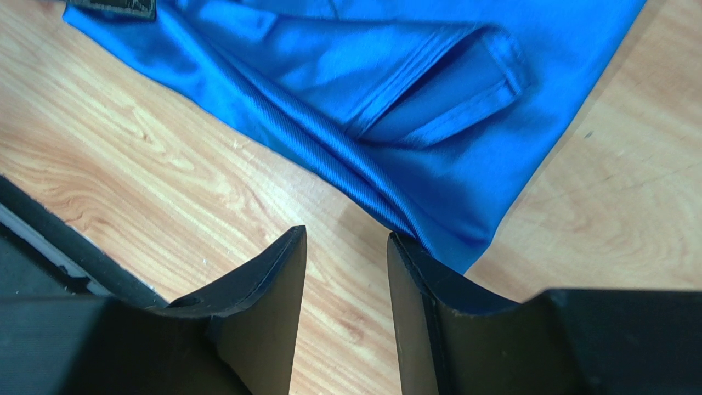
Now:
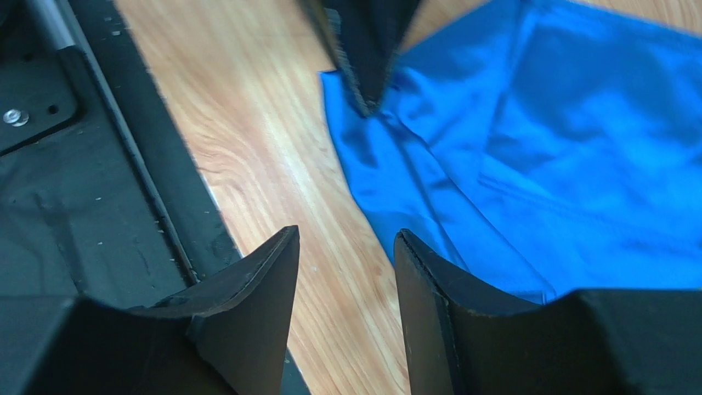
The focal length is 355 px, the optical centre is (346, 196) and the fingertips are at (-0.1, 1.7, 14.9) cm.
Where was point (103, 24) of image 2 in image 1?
out of view
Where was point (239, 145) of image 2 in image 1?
[79, 180]
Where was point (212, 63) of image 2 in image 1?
[13, 116]
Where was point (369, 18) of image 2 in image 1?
out of view
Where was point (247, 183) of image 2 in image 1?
[106, 212]
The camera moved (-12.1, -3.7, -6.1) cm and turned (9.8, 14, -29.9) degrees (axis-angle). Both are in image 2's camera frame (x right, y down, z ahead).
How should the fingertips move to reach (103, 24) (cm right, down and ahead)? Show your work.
In image 1: out of view, so can't triangulate
Depth ≈ 25.3 cm
Right of the camera ≈ -17.6 cm
Down from the camera ≈ -12.4 cm
From the fingertips = (right, down, depth) − fingertips = (-17.6, -12.4, 25.3) − (-0.1, 1.7, 14.9) = (-17.5, -14.1, 10.4) cm
Would closing now pinch that exact spot? no
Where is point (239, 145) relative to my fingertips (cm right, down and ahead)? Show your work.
In image 1: (79, 180)
Lens distortion: small
Corrected for the turn = (79, 180) rotated by (-9.8, -14, 29.9) degrees = (-33, 57)
Parallax in x = -33 − 239 = -272 px
Pixels from centre = -33 − 346 = -379 px
Depth = (focal length × move right − pixels from centre × move ahead) ÷ parallax = (355 × (-12.1) − (-379) × (-6.1)) ÷ (-272) = (-4295.5 − 2311.9) ÷ (-272) = -6607.4 ÷ (-272) = 24.3 cm
Right of the camera = (x − centre x) × depth ÷ focal length = (239 − 346) × 24.3 ÷ 355 = -7.3 cm
Down from the camera = (y − centre y) × depth ÷ focal length = (145 − 196) × 24.3 ÷ 355 = -3.5 cm
From the fingertips = (right, down, depth) − fingertips = (-7.3, -3.5, 24.3) − (-0.1, 1.7, 14.9) = (-7.2, -5.2, 9.4) cm
Would closing now pinch that exact spot? no
